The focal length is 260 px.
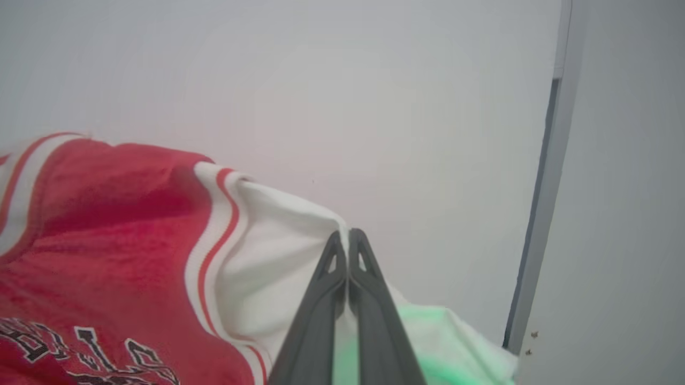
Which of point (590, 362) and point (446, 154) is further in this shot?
point (590, 362)

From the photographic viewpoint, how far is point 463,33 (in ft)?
0.825

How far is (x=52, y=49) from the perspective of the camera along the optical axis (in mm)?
223

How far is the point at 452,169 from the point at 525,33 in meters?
0.152

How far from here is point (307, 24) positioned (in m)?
0.237

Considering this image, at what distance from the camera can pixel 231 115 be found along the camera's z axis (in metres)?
0.245

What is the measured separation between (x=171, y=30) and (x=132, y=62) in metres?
0.046

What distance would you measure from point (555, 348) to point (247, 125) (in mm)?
483

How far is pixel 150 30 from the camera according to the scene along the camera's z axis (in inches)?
8.88

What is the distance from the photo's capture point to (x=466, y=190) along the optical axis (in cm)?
28.5

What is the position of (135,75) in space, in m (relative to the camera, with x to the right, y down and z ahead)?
(-0.186, -0.105, 0.231)

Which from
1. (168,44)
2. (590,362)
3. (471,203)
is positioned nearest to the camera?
(168,44)

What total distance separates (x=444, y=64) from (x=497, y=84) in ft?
0.198

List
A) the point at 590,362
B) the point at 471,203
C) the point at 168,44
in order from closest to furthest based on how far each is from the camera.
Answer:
the point at 168,44, the point at 471,203, the point at 590,362

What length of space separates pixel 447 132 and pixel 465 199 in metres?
0.077

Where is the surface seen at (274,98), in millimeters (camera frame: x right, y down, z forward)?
(-62, -87, 246)

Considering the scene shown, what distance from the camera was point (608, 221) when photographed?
1.017 ft

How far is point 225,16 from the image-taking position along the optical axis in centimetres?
22.9

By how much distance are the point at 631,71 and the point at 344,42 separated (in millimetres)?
319

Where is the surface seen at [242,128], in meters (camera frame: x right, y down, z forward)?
(-0.093, -0.059, 0.249)

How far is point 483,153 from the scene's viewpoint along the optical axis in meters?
0.277

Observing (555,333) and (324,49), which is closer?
(324,49)
